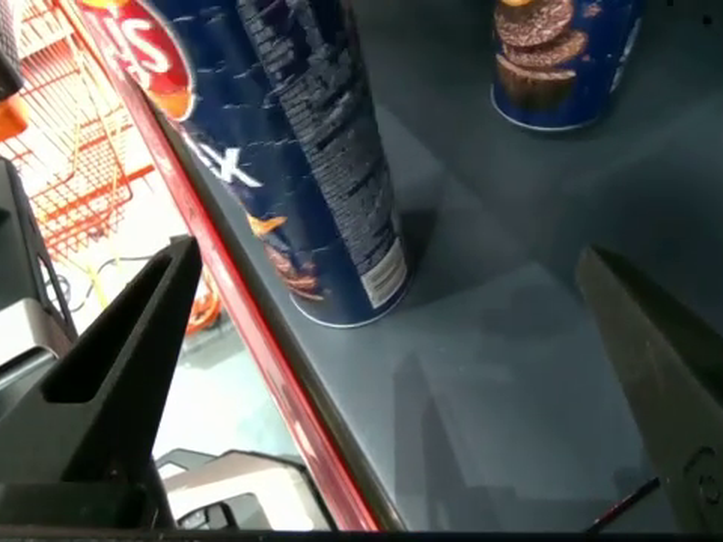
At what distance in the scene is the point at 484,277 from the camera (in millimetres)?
259

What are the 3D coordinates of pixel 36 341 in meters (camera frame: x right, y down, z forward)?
(-0.246, 0.053, 0.370)

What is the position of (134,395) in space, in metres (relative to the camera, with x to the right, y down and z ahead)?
(-0.040, 0.022, 0.086)

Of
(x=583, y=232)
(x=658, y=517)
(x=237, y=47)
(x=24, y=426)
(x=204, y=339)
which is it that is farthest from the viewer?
(x=204, y=339)

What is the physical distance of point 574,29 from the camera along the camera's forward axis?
23.6cm

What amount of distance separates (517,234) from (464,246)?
29mm

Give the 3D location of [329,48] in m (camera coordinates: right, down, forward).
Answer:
(-0.009, -0.059, 0.131)

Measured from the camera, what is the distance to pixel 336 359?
249mm

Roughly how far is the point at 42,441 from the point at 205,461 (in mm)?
987

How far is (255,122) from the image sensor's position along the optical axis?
0.14 m

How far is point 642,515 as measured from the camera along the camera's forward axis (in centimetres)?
19.8

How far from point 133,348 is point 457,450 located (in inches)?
6.72

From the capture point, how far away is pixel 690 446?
0.271 feet

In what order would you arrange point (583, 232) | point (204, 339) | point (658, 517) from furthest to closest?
point (204, 339) > point (583, 232) > point (658, 517)

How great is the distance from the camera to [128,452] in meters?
0.08

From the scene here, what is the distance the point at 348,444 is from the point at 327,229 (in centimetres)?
10.7

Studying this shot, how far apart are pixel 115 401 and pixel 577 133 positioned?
0.29 m

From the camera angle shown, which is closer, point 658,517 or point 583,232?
point 658,517

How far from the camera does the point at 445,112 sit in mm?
319

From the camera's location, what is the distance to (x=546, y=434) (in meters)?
0.22

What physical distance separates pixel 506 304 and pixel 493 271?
0.02 meters

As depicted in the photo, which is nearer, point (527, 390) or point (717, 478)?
point (717, 478)

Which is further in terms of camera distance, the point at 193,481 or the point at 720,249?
the point at 193,481
